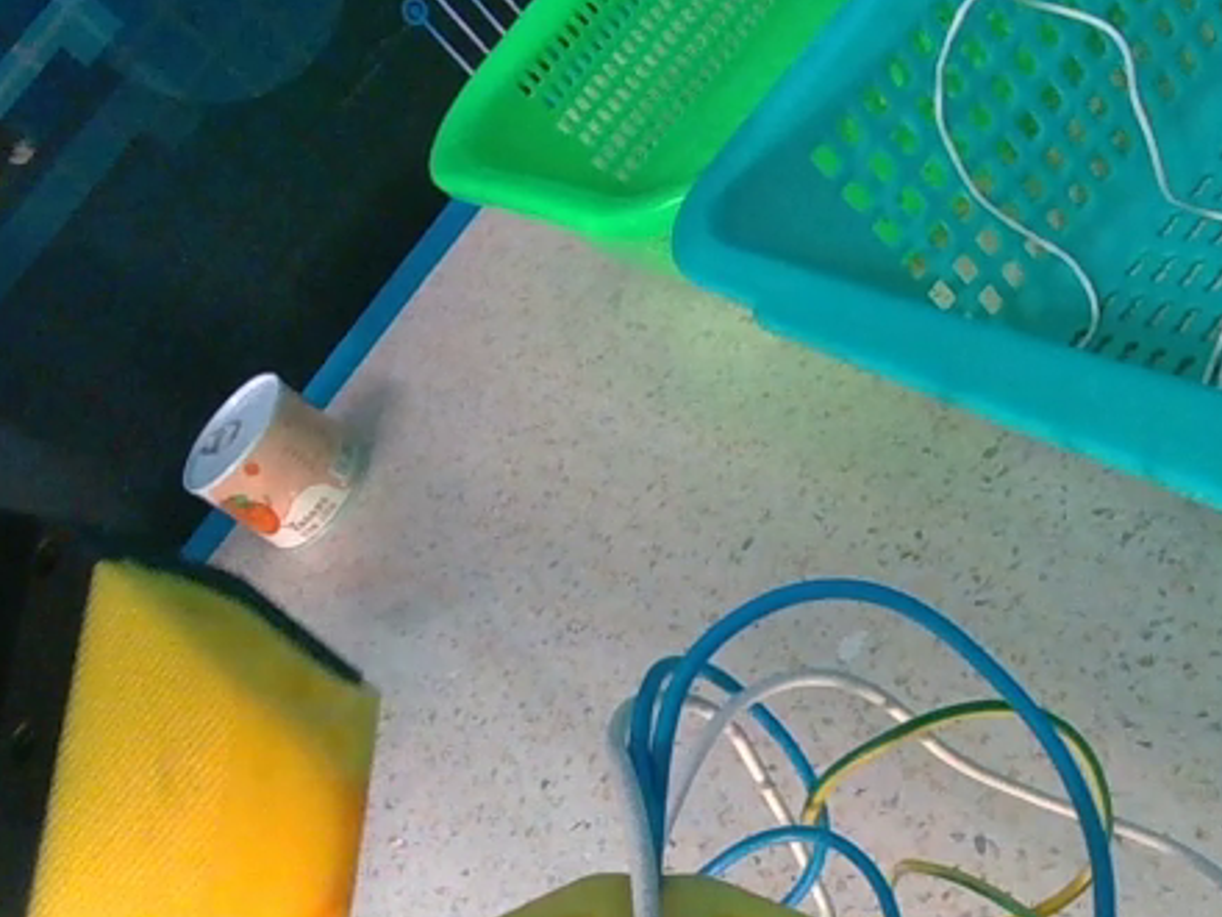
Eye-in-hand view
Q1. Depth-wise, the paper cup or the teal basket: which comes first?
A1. The teal basket

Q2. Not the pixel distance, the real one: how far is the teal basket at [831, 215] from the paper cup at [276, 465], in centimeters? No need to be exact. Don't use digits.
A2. Thirty-five centimetres

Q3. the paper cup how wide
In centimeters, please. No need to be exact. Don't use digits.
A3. Nine centimetres

